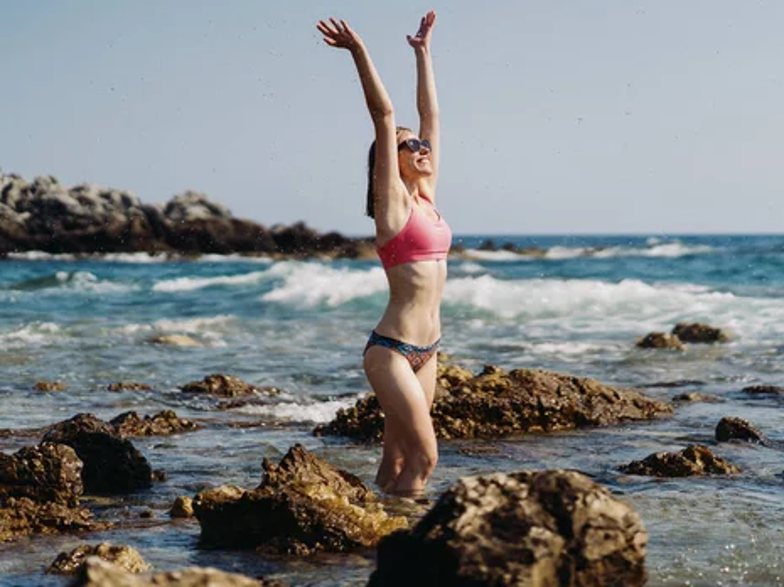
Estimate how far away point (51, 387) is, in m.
12.27
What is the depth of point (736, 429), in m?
8.51
